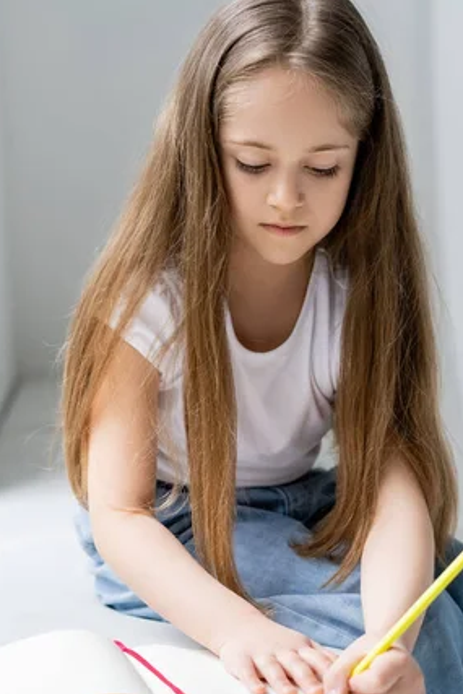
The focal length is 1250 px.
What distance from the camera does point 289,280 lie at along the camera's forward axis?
1.26m

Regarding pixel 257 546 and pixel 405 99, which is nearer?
pixel 257 546

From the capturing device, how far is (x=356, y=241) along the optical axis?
123 centimetres

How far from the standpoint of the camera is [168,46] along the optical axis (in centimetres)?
255

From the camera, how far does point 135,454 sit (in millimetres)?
1153

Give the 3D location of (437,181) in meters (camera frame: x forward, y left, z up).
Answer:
(2.45, -0.40, 0.32)

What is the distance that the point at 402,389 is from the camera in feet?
4.06

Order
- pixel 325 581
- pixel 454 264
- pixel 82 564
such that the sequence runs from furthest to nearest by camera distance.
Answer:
pixel 454 264
pixel 82 564
pixel 325 581

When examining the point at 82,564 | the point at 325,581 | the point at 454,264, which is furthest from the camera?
the point at 454,264

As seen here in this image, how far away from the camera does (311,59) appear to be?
1.07m

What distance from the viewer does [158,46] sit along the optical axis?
2544 millimetres

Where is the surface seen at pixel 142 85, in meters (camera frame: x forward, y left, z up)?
(2.56, 0.18, 0.54)

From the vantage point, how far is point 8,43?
2510mm

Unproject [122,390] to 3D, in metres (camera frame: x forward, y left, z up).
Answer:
(1.17, 0.10, -0.04)

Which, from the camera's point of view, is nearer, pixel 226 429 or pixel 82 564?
pixel 226 429

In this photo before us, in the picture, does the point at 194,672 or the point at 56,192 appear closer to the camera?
the point at 194,672

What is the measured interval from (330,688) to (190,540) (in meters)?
0.34

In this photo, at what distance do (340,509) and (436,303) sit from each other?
1.19m

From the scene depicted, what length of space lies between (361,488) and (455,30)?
1464 mm

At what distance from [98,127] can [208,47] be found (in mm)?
1450

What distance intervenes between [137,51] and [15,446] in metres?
0.97

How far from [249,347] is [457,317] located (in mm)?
1166

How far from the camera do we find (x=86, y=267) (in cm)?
258
